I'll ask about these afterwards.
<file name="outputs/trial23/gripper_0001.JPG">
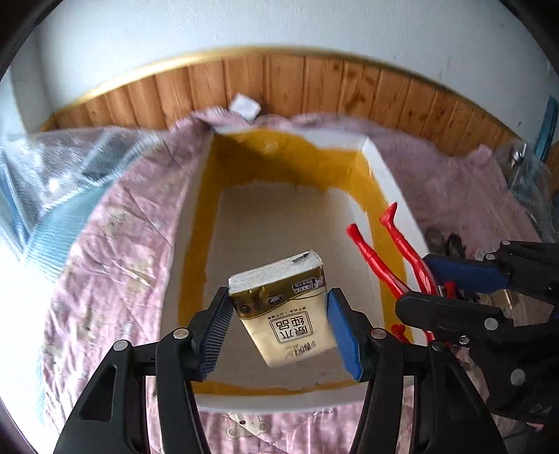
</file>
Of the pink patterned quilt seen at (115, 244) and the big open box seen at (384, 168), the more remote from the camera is the pink patterned quilt.
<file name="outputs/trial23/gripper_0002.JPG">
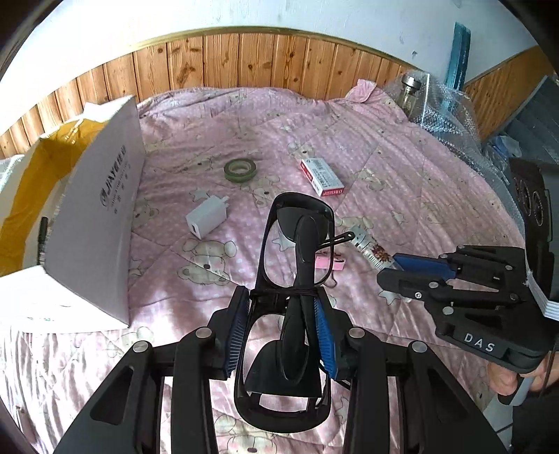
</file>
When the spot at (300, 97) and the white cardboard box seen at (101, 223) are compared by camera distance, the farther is the spot at (300, 97).
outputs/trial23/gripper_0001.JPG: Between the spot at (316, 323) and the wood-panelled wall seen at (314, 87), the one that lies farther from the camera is the wood-panelled wall seen at (314, 87).
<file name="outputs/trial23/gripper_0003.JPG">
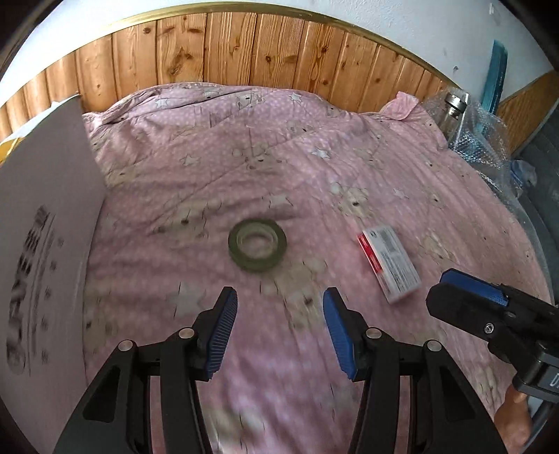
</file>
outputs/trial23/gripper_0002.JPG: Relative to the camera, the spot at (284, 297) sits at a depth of 4.4 inches.
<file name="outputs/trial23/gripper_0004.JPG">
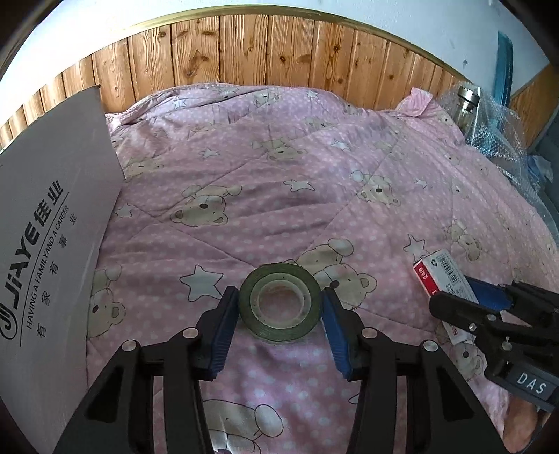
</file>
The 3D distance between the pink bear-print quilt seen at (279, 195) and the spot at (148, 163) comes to 7.2 inches.
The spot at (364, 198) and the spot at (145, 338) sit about 8.7 inches from each other.
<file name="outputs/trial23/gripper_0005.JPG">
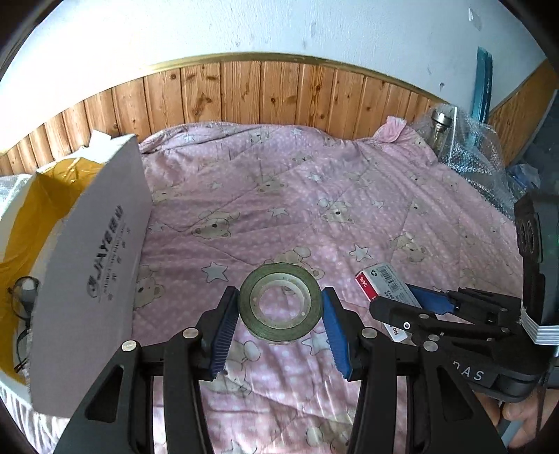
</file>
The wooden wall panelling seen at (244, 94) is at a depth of 16.5 inches.
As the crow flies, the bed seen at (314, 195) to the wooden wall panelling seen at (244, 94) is 12.3 inches.
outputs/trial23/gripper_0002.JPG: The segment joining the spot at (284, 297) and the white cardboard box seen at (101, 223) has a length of 7.0 inches.
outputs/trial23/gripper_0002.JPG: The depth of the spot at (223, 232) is 9.4 inches.
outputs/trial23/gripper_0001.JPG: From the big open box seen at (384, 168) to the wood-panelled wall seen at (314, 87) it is 13.2 inches.
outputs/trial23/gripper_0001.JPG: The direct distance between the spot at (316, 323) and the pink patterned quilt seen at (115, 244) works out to 13.5 inches.
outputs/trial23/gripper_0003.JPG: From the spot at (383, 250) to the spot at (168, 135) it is 12.9 inches.
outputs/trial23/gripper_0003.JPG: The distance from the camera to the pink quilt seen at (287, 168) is 10.0 inches.
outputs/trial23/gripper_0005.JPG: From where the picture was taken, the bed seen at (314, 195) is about 13.3 inches away.
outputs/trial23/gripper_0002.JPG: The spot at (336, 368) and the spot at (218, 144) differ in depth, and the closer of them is the spot at (336, 368).
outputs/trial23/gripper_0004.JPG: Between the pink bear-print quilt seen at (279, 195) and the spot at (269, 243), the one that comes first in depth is the spot at (269, 243).
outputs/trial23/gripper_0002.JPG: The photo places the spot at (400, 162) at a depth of 15.2 inches.
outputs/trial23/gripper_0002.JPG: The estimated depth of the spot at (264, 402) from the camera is 5.4 inches.
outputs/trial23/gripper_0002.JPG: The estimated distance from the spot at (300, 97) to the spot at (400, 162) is 13.3 inches.
